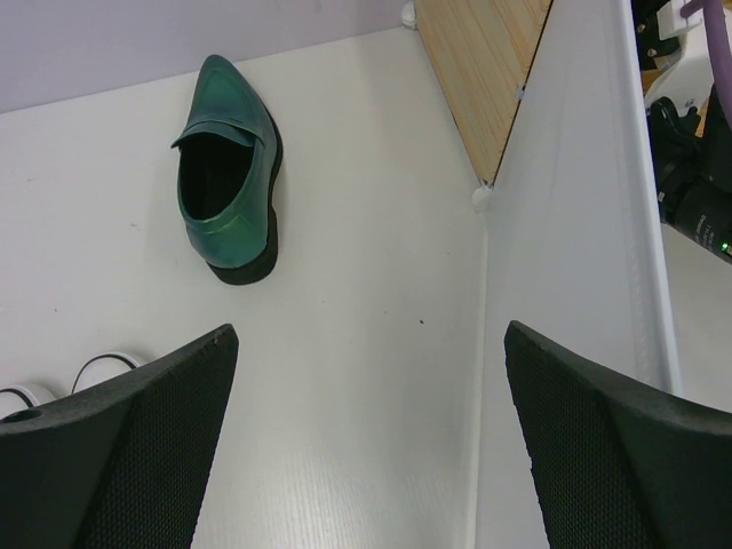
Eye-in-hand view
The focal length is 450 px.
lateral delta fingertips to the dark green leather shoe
Left: 146 mm.

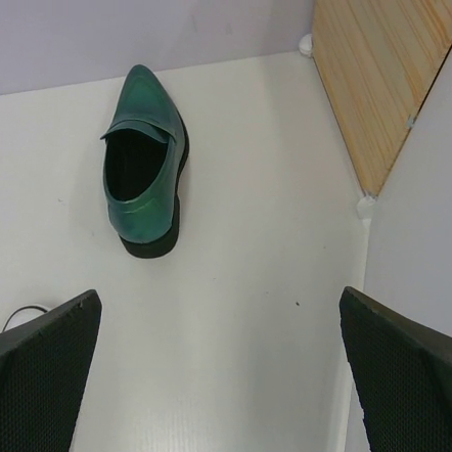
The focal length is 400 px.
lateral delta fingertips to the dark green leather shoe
Left: 93 mm.

